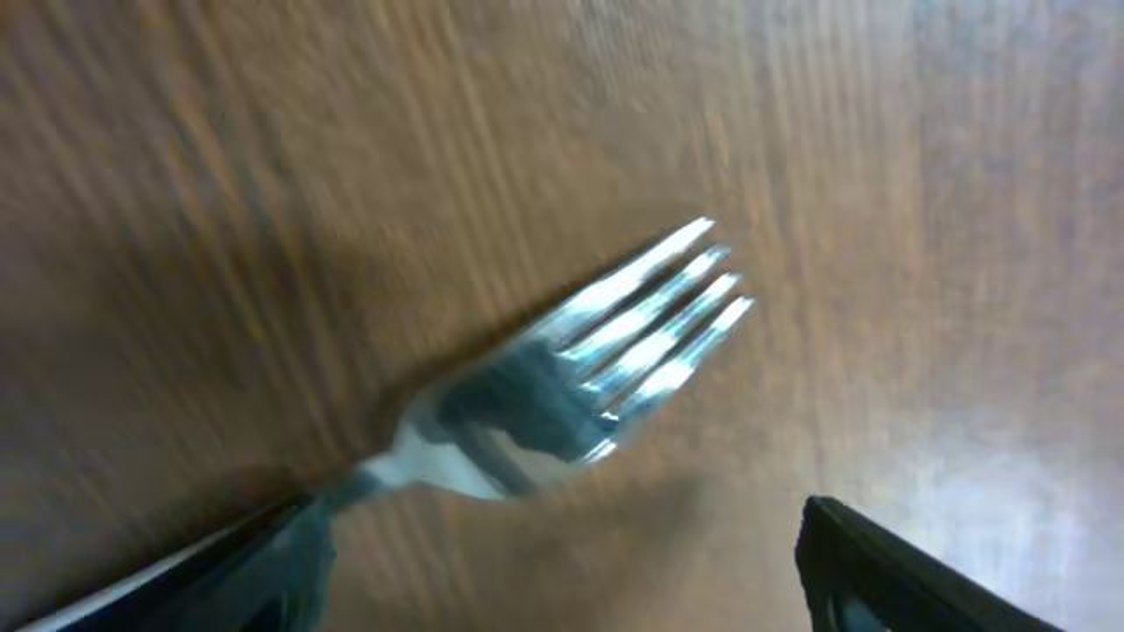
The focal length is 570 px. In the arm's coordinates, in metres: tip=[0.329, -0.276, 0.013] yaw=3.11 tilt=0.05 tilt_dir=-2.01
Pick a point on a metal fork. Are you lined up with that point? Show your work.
Metal fork: at (562, 376)
Going straight down, the gripper lands at: (554, 459)
Error right in the picture ≈ 0.001 m
Error up in the picture ≈ 0.018 m
Picture right, in the arm's axes = (cos(yaw), sin(yaw)) = (cos(3.11), sin(3.11)) = (-1.000, 0.032)
Picture up, in the arm's axes = (-sin(yaw), cos(yaw)) = (-0.032, -1.000)
Move = error right × picture right + error up × picture up = 0.001 × (-1.000, 0.032) + 0.018 × (-0.032, -1.000) = (-0.002, -0.018) m
Target = tip + move = (0.329, -0.276) + (-0.002, -0.018) = (0.327, -0.294) m
Distance to move = √((-0.002)² + (-0.018)²) = 0.018 m
Lined up (within 0.02 m)? 0.018 < 0.02, so yes
